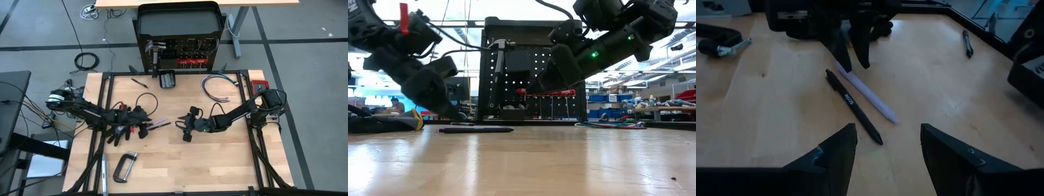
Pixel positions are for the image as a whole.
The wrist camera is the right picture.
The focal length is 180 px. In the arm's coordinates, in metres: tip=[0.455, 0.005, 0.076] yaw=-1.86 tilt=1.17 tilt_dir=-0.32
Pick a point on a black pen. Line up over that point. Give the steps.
Black pen: at (854, 106)
Going straight down, the gripper lands at: (875, 181)
Error right in the picture ≈ -0.026 m
Error up in the picture ≈ 0.088 m
Picture right, in the arm's axes = (cos(yaw), sin(yaw)) = (cos(-1.86), sin(-1.86)) = (-0.285, -0.958)
Picture up, in the arm's axes = (-sin(yaw), cos(yaw)) = (0.958, -0.285)
Move = error right · picture right + error up · picture up = -0.026 · (-0.285, -0.958) + 0.088 · (0.958, -0.285) = (0.092, 0.000) m
Goal = tip + move = (0.455, 0.005) + (0.092, 0.000) = (0.547, 0.005) m
Distance to move = √(0.092² + 0.000²) = 0.092 m
Already lined up (within 0.02 m)? 0.092 ≥ 0.02, so no
